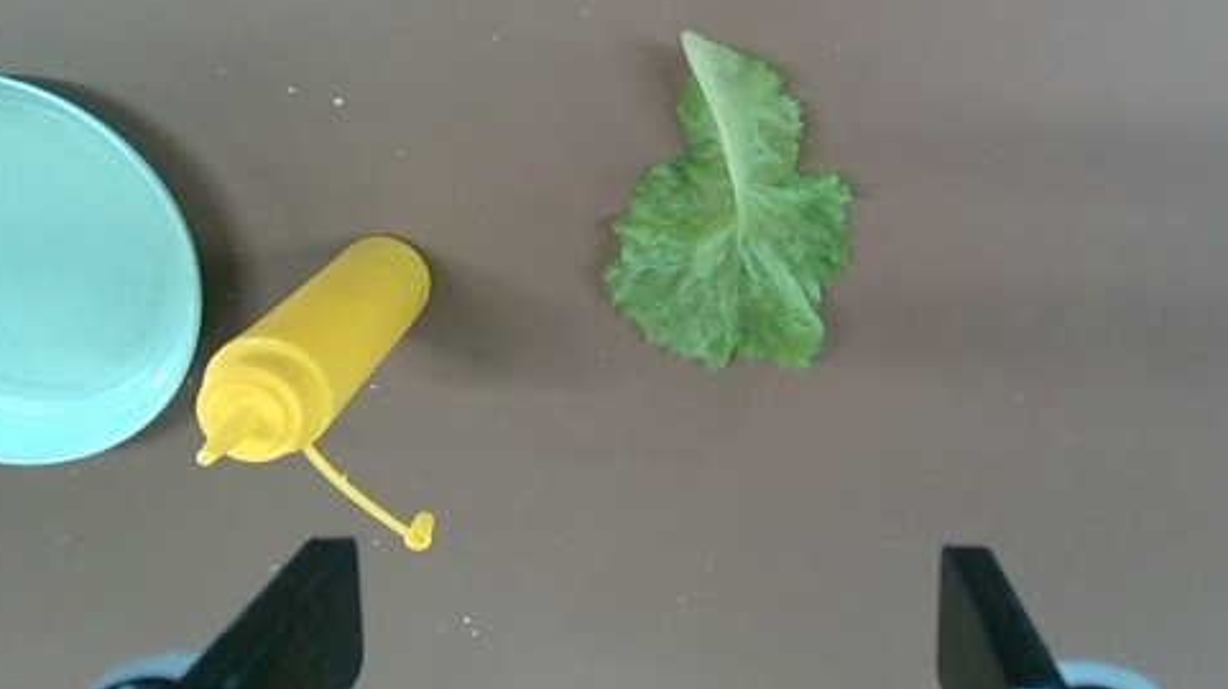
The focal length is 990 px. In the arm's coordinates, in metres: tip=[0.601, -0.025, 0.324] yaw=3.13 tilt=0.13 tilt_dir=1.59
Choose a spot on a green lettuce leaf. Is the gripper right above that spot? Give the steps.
Green lettuce leaf: at (731, 236)
Going straight down, the gripper lands at: (690, 171)
Gap right in the image: about 0.019 m
Gap up in the image: about -0.028 m
Image right, in the arm's axes = (cos(yaw), sin(yaw)) = (cos(3.13), sin(3.13)) = (-1.000, 0.012)
Image up, in the arm's axes = (-sin(yaw), cos(yaw)) = (-0.012, -1.000)
Move = gap right * image right + gap up * image up = 0.019 * (-1.000, 0.012) + (-0.028) * (-0.012, -1.000) = (-0.019, 0.028) m
Target = tip + move = (0.601, -0.025) + (-0.019, 0.028) = (0.582, 0.003) m
Length of the move = sqrt((-0.019)^2 + 0.028^2) = 0.034 m
Lined up (within 0.02 m)? 0.034 >= 0.02, so no
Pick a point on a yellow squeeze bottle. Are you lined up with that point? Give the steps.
Yellow squeeze bottle: at (277, 384)
Going straight down, the gripper lands at: (690, 171)
Gap right in the image: about -0.144 m
Gap up in the image: about -0.045 m
Image right, in the arm's axes = (cos(yaw), sin(yaw)) = (cos(3.13), sin(3.13)) = (-1.000, 0.012)
Image up, in the arm's axes = (-sin(yaw), cos(yaw)) = (-0.012, -1.000)
Move = gap right * image right + gap up * image up = -0.144 * (-1.000, 0.012) + (-0.045) * (-0.012, -1.000) = (0.145, 0.043) m
Target = tip + move = (0.601, -0.025) + (0.145, 0.043) = (0.746, 0.018) m
Length of the move = sqrt(0.145^2 + 0.043^2) = 0.151 m
Lined up (within 0.02 m)? 0.151 >= 0.02, so no
